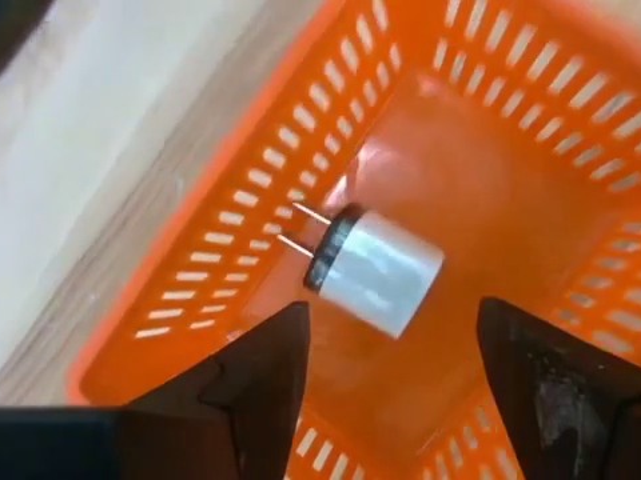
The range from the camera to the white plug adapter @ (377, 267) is 12.5 centimeters.
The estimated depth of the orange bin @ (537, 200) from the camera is 14.4 centimeters.
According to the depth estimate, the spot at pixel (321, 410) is 16.1 centimeters from the camera.
